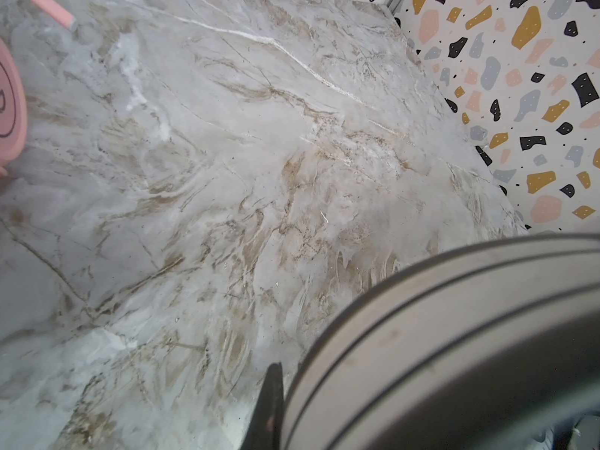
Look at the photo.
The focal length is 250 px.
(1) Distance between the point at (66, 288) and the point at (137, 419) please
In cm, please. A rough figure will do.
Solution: 11
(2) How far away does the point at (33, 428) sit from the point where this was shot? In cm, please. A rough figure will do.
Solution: 16
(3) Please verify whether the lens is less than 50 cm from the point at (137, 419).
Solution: yes
